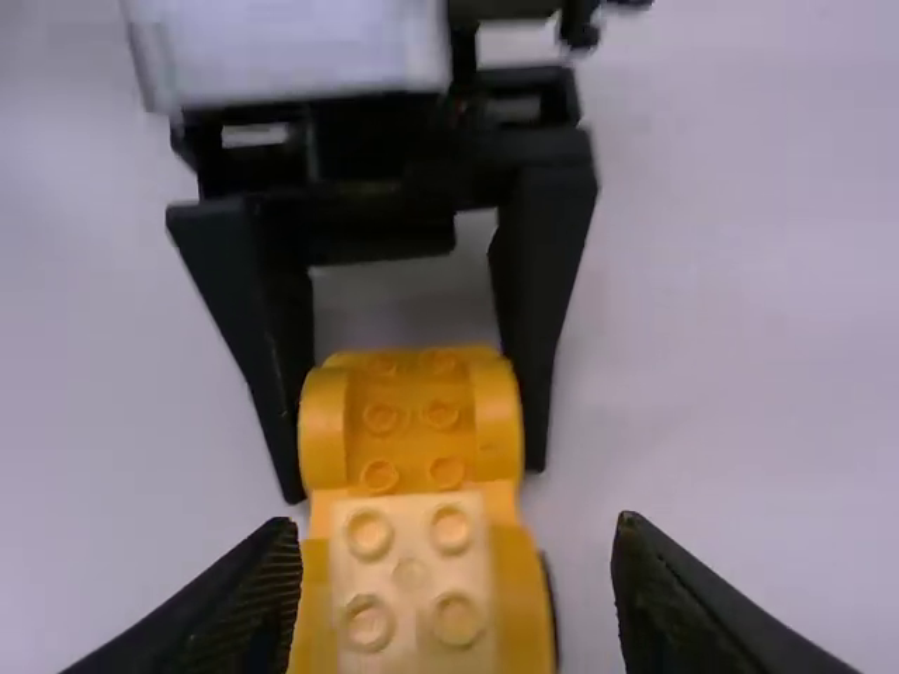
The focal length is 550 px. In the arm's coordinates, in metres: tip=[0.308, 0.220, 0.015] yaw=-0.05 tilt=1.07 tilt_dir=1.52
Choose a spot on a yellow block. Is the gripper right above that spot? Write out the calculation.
Yellow block: at (426, 583)
Where the gripper would land: (456, 571)
Error right in the picture ≈ -0.006 m
Error up in the picture ≈ -0.002 m
Picture right, in the arm's axes = (cos(yaw), sin(yaw)) = (cos(-0.05), sin(-0.05)) = (0.999, -0.050)
Picture up, in the arm's axes = (-sin(yaw), cos(yaw)) = (0.050, 0.999)
Move = error right · picture right + error up · picture up = -0.006 · (0.999, -0.050) + (-0.002) · (0.050, 0.999) = (-0.006, -0.002) m
Target = tip + move = (0.308, 0.220) + (-0.006, -0.002) = (0.302, 0.218) m
Length of the move = √((-0.006)² + (-0.002)²) = 0.006 m
Lined up (within 0.02 m)? 0.006 < 0.02, so yes
